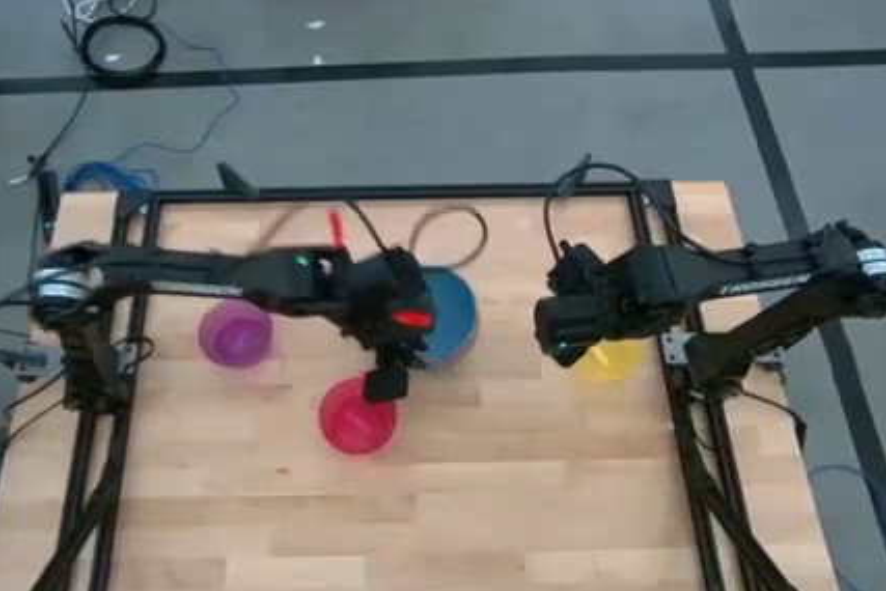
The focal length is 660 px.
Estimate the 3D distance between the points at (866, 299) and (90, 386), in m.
0.924
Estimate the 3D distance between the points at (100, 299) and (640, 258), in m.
0.546
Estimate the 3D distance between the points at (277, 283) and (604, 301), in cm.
34.6
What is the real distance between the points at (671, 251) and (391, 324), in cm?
32.5
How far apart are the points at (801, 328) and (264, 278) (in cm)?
63.0
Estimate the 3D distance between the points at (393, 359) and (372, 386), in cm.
4.4
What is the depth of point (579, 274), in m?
0.787
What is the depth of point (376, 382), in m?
0.810
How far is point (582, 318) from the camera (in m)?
0.701
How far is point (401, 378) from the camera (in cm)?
80.2
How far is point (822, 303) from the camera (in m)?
0.734
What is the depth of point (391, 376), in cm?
80.1
